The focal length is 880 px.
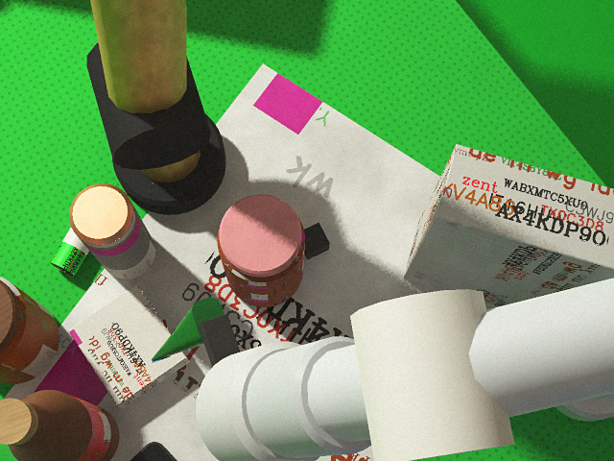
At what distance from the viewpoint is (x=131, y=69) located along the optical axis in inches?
24.31

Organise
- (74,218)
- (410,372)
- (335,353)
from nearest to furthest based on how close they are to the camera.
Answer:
(410,372) < (335,353) < (74,218)

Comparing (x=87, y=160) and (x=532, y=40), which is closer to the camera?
(x=87, y=160)

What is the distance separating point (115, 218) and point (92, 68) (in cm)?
12.3

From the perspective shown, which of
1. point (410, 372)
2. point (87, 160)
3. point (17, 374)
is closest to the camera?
point (410, 372)

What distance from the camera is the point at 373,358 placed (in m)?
0.38

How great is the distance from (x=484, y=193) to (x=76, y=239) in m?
0.39

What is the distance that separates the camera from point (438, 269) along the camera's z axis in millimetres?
783

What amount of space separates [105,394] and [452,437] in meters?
0.52

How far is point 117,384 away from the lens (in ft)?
2.59

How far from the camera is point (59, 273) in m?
0.85

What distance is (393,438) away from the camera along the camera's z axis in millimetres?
372

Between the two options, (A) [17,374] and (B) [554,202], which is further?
(A) [17,374]

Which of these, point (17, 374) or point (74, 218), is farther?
point (17, 374)

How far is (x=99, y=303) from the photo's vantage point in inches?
32.98

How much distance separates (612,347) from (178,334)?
12.12 inches

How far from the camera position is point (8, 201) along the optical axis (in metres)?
0.86

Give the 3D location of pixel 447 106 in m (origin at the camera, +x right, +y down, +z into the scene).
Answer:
(0.144, -0.127, 0.901)

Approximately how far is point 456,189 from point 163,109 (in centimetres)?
23.4

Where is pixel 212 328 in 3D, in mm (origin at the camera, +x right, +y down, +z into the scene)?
(-60, 62, 555)

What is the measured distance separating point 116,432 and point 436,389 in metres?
0.49

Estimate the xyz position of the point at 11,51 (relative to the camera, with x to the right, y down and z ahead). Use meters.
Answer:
(-0.306, -0.185, 0.909)

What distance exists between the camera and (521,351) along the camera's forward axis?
0.37m
